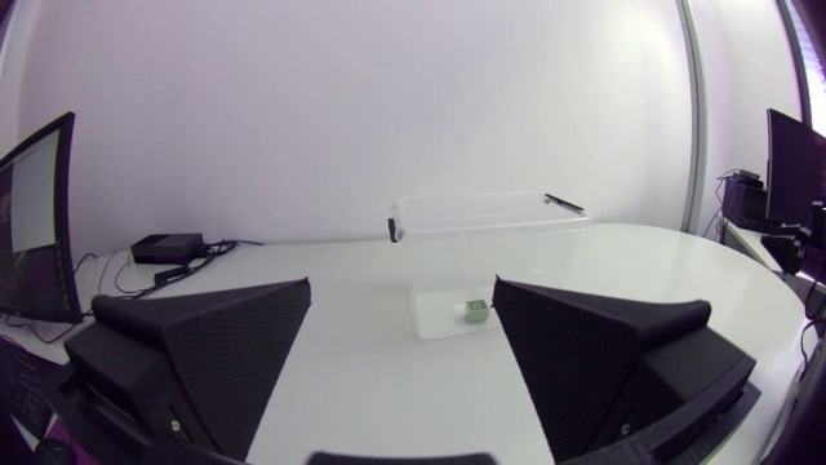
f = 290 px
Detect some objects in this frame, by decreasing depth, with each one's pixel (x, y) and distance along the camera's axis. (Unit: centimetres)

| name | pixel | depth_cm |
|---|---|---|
| black cable | [209, 252] | 69.8 |
| small black box | [160, 248] | 61.0 |
| small green box | [476, 310] | 40.2 |
| clear plastic box | [454, 247] | 34.0 |

